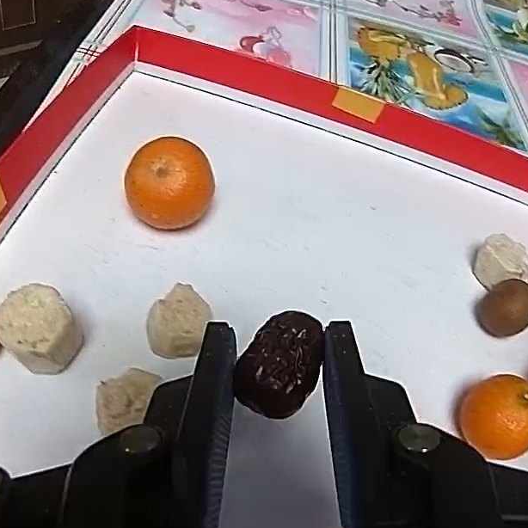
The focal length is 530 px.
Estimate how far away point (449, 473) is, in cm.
7.0
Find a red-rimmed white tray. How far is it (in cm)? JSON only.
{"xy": [353, 101], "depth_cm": 25.7}
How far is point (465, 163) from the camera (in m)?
0.26
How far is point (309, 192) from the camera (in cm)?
23.5
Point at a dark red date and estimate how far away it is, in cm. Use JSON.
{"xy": [280, 363], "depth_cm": 11.5}
